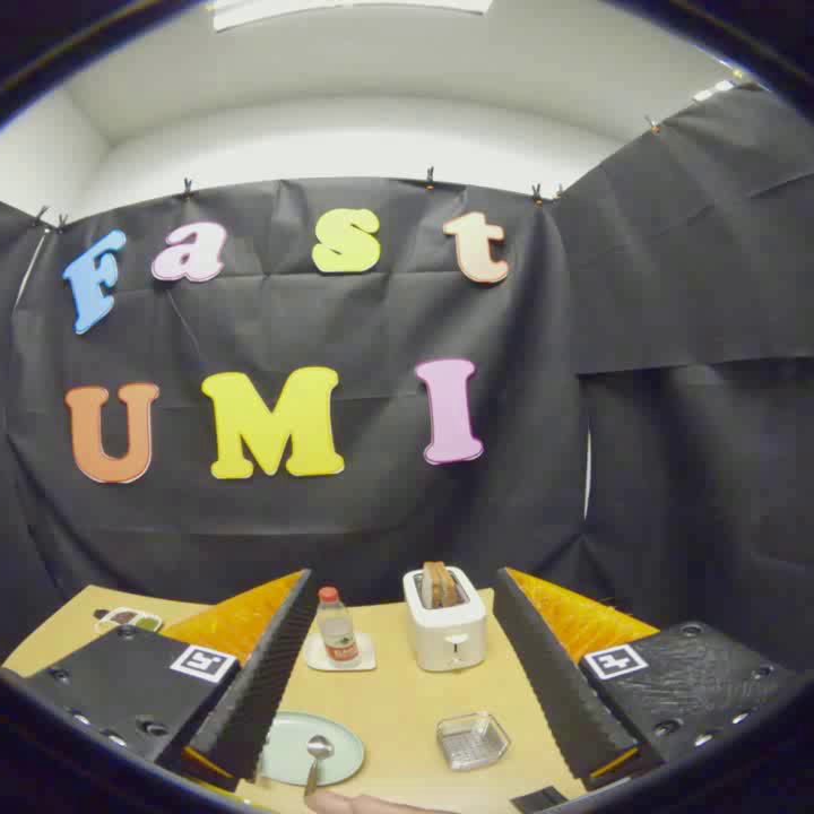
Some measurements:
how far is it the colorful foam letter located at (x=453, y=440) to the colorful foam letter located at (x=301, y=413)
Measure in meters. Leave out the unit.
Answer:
0.408
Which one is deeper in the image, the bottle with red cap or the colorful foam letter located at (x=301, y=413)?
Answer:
colorful foam letter
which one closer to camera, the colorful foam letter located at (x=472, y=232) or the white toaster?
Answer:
white toaster
